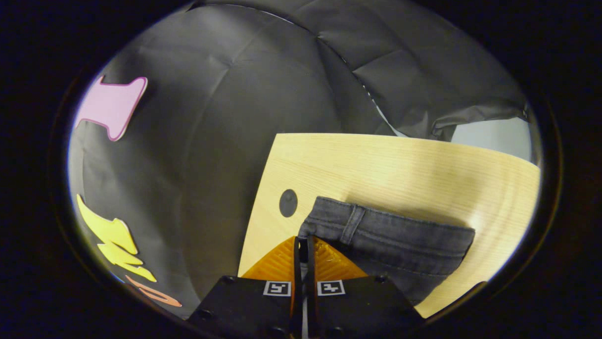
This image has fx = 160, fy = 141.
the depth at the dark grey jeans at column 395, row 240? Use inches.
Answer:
4.2 inches
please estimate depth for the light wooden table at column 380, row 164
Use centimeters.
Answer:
17.4 centimeters
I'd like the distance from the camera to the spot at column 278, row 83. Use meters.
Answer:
0.366 meters
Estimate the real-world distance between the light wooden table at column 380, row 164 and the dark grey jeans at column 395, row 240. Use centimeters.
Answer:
10.2 centimeters
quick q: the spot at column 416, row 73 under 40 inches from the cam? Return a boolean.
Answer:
true
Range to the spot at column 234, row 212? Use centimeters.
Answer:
39.1 centimeters
